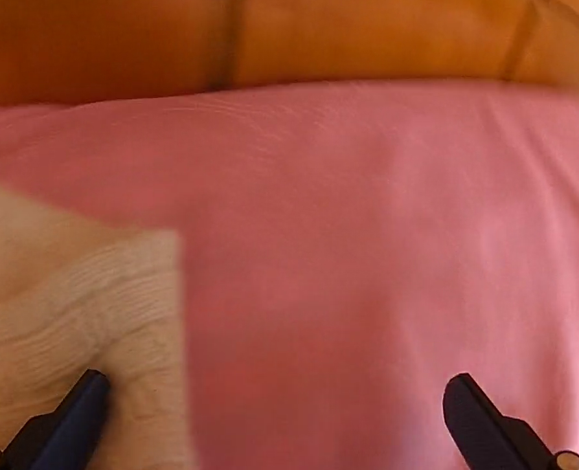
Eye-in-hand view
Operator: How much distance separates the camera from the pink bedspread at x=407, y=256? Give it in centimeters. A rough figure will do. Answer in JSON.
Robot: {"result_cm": 15}
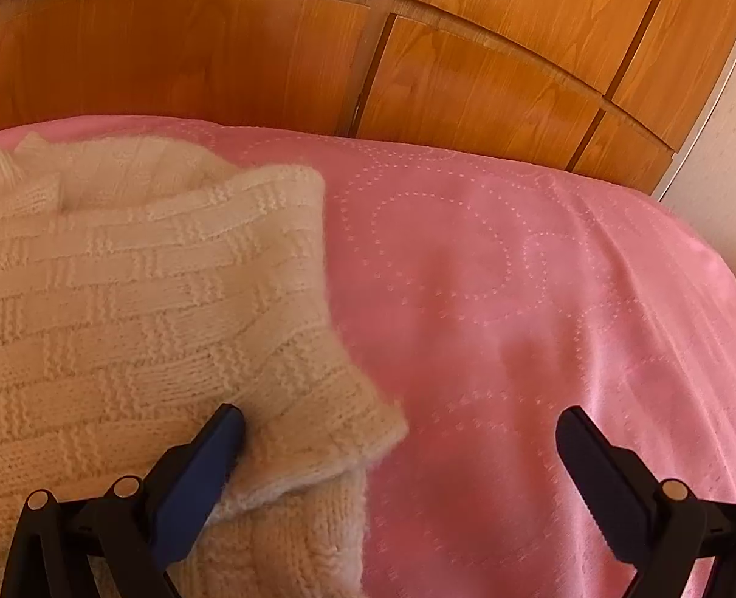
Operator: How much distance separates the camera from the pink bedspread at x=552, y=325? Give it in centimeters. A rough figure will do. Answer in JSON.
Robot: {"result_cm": 19}
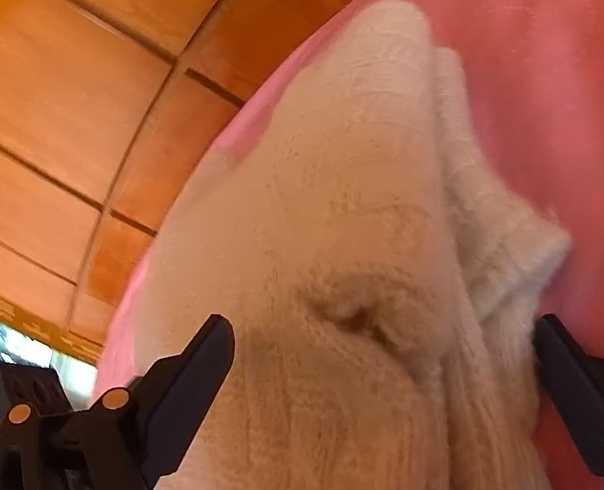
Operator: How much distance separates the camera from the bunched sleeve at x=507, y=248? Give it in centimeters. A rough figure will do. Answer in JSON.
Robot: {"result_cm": 10}
